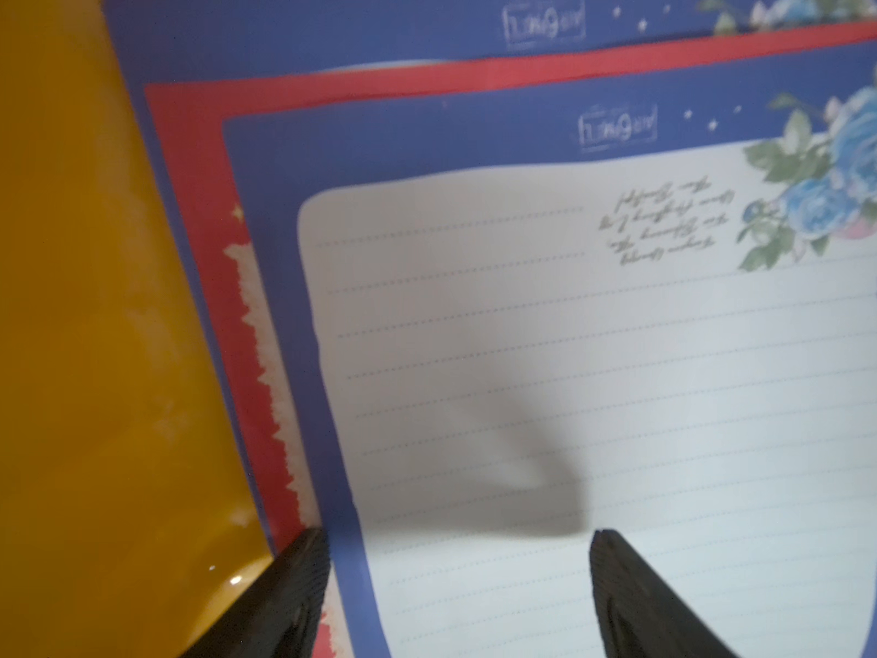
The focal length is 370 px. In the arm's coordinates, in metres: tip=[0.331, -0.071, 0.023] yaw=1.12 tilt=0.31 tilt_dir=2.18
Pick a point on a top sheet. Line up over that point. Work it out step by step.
Top sheet: pixel (608, 398)
Going straight down, the gripper lands at: (453, 534)
Error right in the picture ≈ 0.038 m
Error up in the picture ≈ 0.035 m
Picture right, in the arm's axes = (cos(yaw), sin(yaw)) = (cos(1.12), sin(1.12)) = (0.436, 0.900)
Picture up, in the arm's axes = (-sin(yaw), cos(yaw)) = (-0.900, 0.436)
Move = error right × picture right + error up × picture up = 0.038 × (0.436, 0.900) + 0.035 × (-0.900, 0.436) = (-0.015, 0.049) m
New position = tip + move = (0.331, -0.071) + (-0.015, 0.049) = (0.316, -0.022) m
Distance to move = √((-0.015)² + 0.049²) = 0.051 m
Already lined up (within 0.02 m)? 0.051 ≥ 0.02, so no
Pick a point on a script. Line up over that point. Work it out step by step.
Script: pixel (657, 224)
Going straight down, the gripper lands at: (453, 534)
Error right in the picture ≈ 0.044 m
Error up in the picture ≈ 0.075 m
Picture right, in the arm's axes = (cos(yaw), sin(yaw)) = (cos(1.12), sin(1.12)) = (0.436, 0.900)
Picture up, in the arm's axes = (-sin(yaw), cos(yaw)) = (-0.900, 0.436)
Move = error right × picture right + error up × picture up = 0.044 × (0.436, 0.900) + 0.075 × (-0.900, 0.436) = (-0.048, 0.072) m
New position = tip + move = (0.331, -0.071) + (-0.048, 0.072) = (0.283, 0.001) m
Distance to move = √((-0.048)² + 0.072²) = 0.087 m
Already lined up (within 0.02 m)? 0.087 ≥ 0.02, so no
